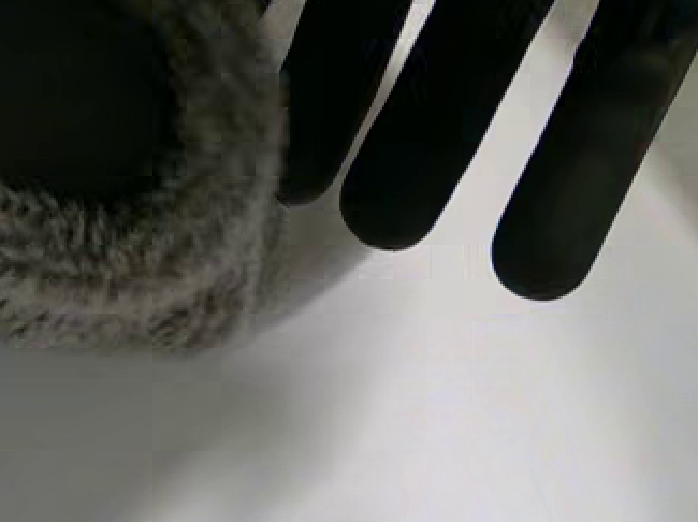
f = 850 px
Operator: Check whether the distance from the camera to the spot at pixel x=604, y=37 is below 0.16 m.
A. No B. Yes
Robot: B
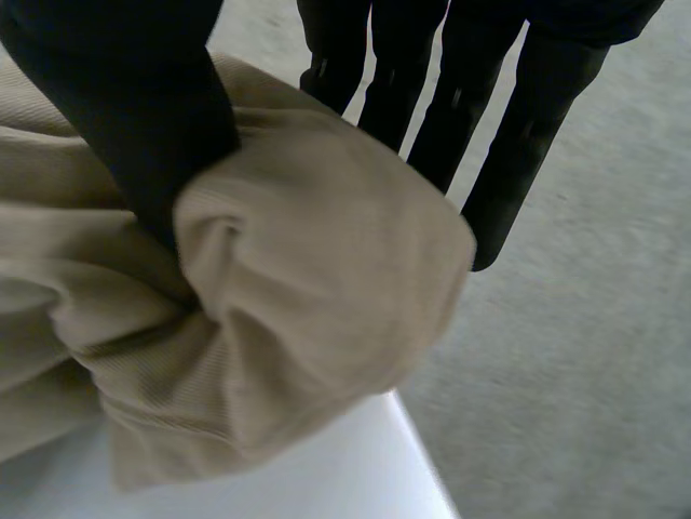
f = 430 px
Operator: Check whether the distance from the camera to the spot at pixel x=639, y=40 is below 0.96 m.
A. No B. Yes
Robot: B
